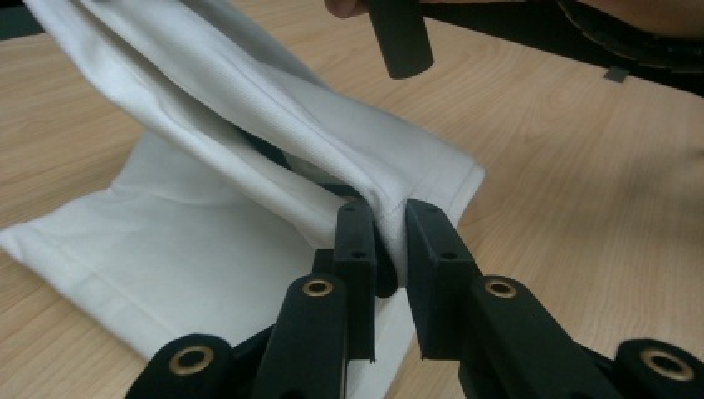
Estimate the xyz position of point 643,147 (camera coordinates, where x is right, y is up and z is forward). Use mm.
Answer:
(246, 45, 301)

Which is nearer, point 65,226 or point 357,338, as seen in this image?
point 357,338

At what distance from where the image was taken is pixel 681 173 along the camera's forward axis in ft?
0.90

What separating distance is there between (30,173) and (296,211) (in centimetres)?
20.7

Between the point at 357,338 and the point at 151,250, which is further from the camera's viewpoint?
the point at 151,250

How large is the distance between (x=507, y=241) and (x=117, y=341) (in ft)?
0.65

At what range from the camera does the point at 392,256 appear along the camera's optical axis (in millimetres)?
98

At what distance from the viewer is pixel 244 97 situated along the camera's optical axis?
118mm

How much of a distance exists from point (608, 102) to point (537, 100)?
0.08 m

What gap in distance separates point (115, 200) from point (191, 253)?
0.07m

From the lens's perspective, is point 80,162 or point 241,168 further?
point 80,162

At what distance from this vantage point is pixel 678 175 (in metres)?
0.27

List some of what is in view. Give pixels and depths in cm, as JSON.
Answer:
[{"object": "tabletop", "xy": [581, 192], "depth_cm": 24.9}, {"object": "cloth", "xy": [249, 167], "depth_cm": 12.3}]

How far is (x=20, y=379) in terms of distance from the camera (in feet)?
0.45

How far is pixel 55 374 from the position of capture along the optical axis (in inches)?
5.42

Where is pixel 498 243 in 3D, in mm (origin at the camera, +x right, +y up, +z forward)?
(84, -25, 206)

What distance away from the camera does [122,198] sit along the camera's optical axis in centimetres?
21.1

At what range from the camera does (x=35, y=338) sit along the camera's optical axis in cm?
14.7
